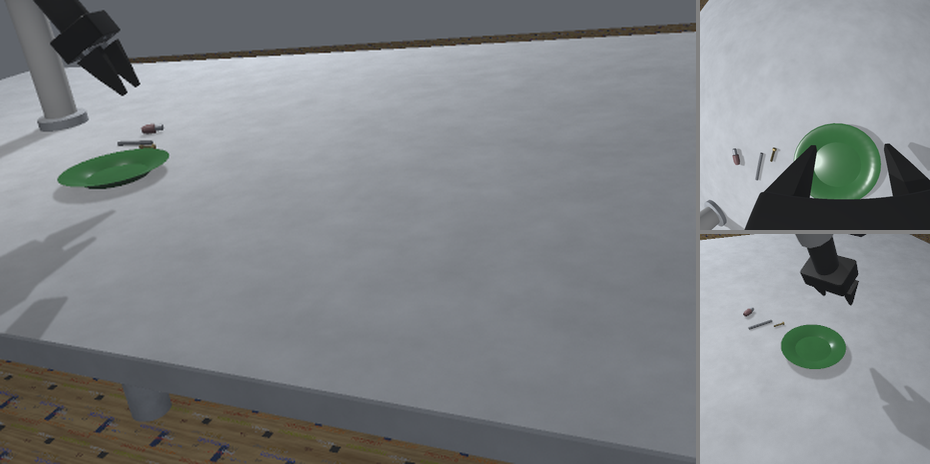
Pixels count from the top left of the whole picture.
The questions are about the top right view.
* **farther from viewpoint the bolt at column 773, row 154 vs the point at column 705, row 57:** The point at column 705, row 57.
* **farther from viewpoint the plate at column 842, row 161 vs the point at column 725, row 81:** The point at column 725, row 81.
* **farther from viewpoint the point at column 756, row 44 vs the point at column 892, row 109:** The point at column 756, row 44.
* **farther from viewpoint the point at column 835, row 94 vs the point at column 733, row 12:** The point at column 733, row 12.
* **the bolt at column 773, row 154 → the plug at column 736, row 157 length:** 9.6 centimeters.
* **the point at column 825, row 44 distance to camera:** 25.2 centimeters.
